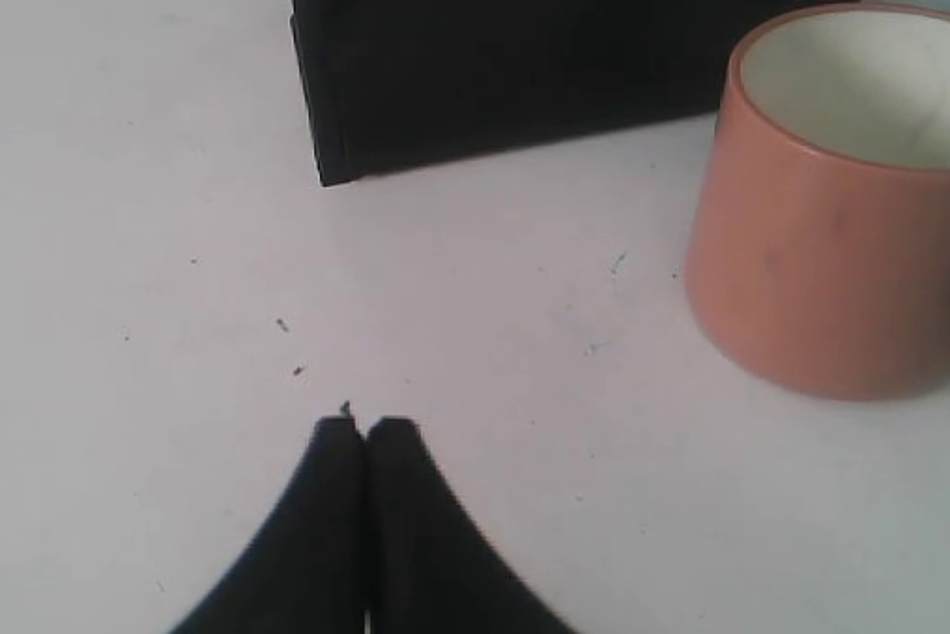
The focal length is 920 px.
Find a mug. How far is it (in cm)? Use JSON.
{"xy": [829, 206], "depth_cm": 23.0}
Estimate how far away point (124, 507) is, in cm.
28.0
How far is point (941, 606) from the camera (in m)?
0.225
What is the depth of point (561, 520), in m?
0.258
